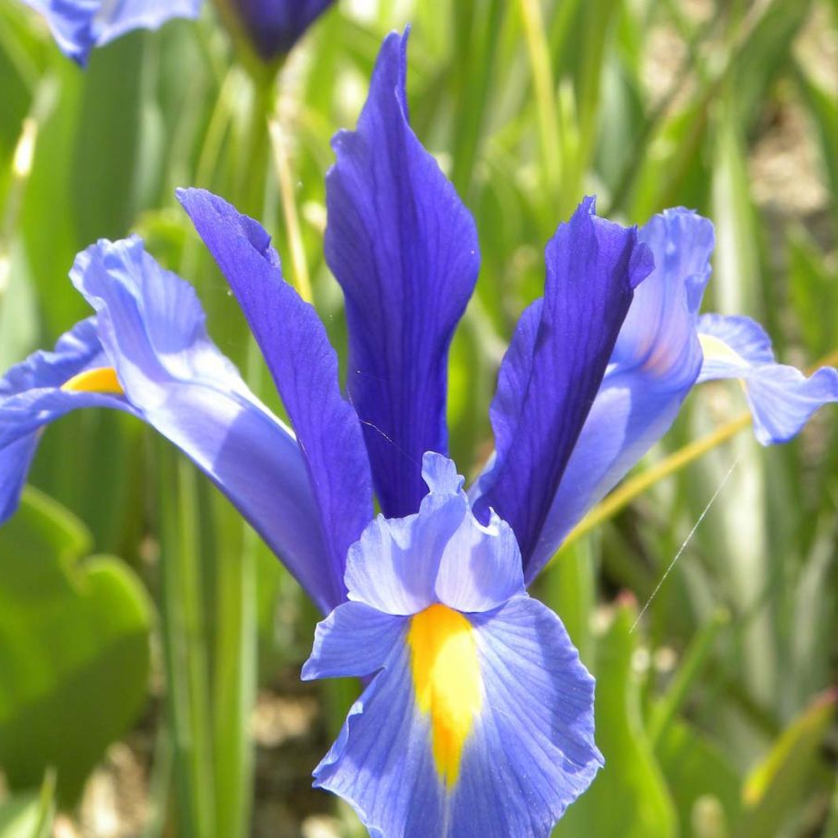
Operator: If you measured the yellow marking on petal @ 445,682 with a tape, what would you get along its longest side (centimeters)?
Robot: 1.9 cm
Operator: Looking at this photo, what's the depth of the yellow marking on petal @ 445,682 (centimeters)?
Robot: 22.5 cm
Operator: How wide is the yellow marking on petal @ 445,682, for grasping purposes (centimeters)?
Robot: 0.7 cm
